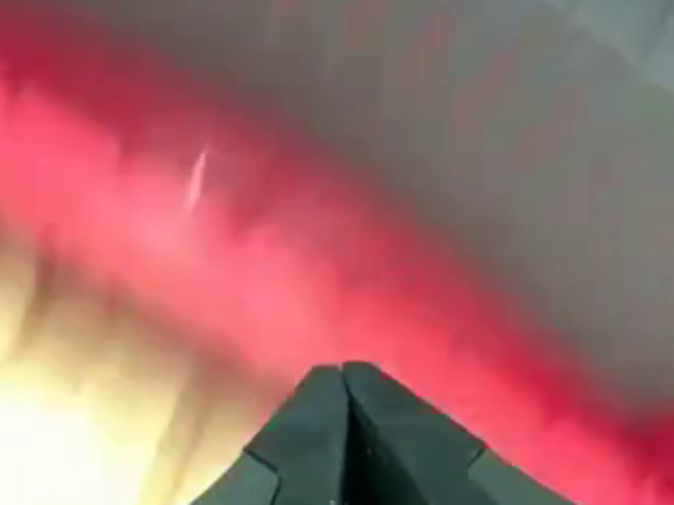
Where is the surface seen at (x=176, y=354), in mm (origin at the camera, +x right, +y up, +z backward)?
(-85, -53, -361)

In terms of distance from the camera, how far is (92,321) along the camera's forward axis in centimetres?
35.1

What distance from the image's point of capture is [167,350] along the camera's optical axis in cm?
36.0

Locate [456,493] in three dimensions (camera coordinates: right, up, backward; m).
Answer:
(0.011, -0.022, -0.065)

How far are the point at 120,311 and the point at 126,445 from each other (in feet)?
0.22

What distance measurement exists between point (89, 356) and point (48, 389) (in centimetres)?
2.5

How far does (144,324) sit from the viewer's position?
14.17 inches

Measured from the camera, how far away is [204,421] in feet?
1.17

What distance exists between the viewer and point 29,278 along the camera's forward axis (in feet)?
1.13

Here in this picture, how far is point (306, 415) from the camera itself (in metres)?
0.08

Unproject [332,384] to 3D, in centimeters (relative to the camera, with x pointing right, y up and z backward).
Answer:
(-0.1, -1.8, -9.4)

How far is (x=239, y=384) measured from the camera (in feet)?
1.21

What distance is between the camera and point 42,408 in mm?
330

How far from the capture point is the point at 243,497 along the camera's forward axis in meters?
0.06
